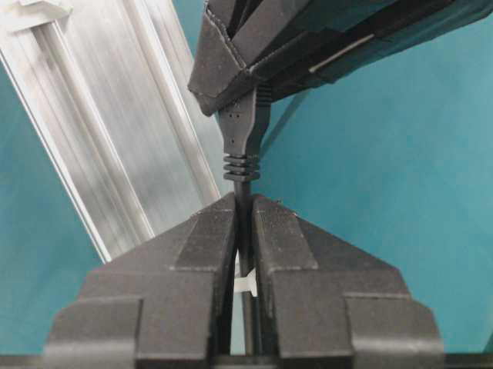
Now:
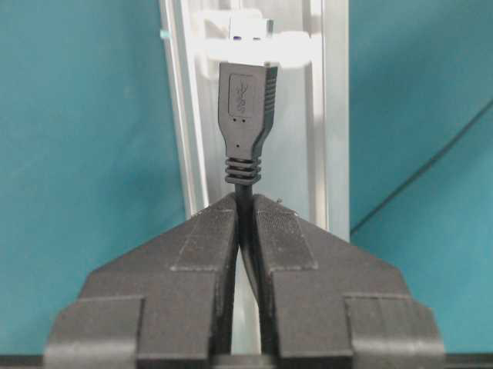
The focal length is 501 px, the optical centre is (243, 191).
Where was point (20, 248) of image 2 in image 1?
out of view
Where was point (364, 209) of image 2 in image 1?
hidden
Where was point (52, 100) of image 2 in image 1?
out of view
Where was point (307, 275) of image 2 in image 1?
on the gripper
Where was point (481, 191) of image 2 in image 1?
[375, 88]
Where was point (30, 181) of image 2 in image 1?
out of view
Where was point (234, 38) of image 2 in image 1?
out of view
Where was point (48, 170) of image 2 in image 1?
out of view
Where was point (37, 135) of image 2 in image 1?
out of view
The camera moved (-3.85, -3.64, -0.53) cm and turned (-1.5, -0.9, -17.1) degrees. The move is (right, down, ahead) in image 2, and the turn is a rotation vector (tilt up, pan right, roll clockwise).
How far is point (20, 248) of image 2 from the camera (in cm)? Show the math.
Match in image 1: out of view, so can't triangulate
Depth by eye ~ 18.3 cm
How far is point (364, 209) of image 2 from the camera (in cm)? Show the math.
Match in image 1: hidden, so can't triangulate
Depth by eye ~ 23.7 cm
